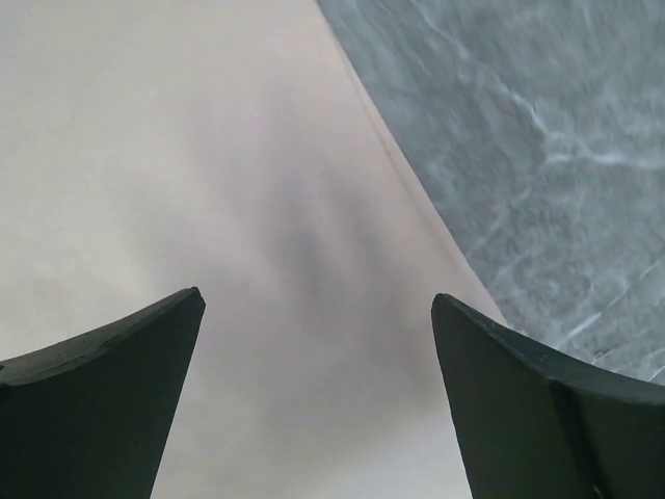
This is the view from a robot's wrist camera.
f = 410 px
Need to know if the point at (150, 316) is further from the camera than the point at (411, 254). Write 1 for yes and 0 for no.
0
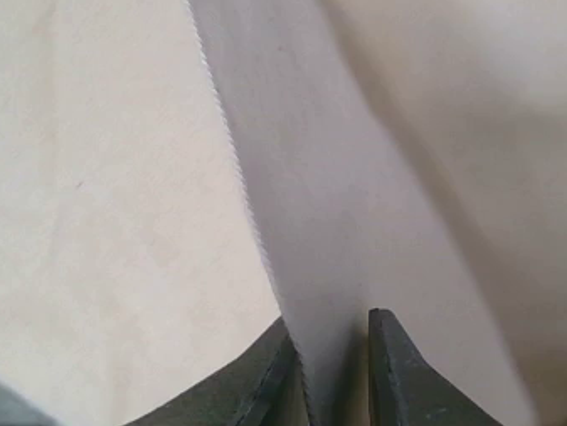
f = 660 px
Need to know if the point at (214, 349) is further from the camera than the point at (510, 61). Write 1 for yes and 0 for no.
1
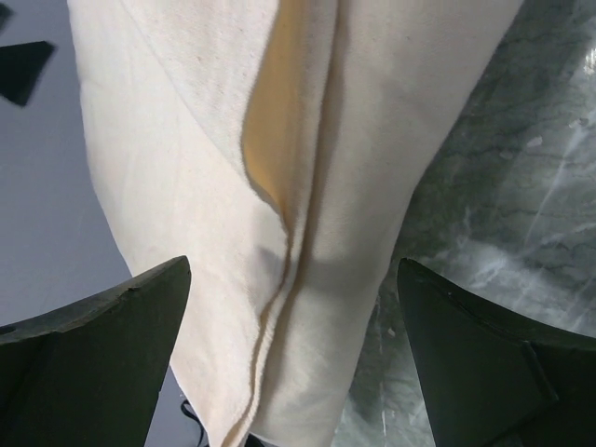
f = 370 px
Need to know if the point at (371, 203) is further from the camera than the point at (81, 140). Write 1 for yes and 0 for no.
0
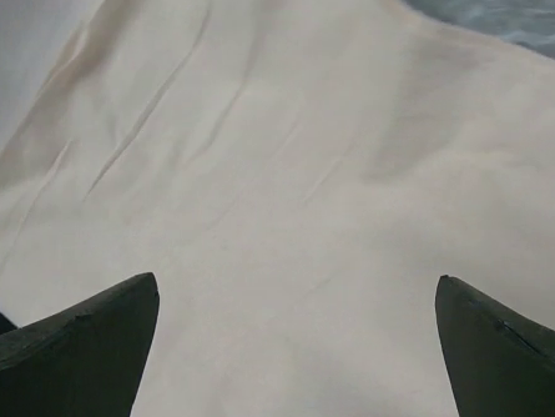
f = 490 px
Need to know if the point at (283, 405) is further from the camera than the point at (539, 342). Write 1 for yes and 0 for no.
1
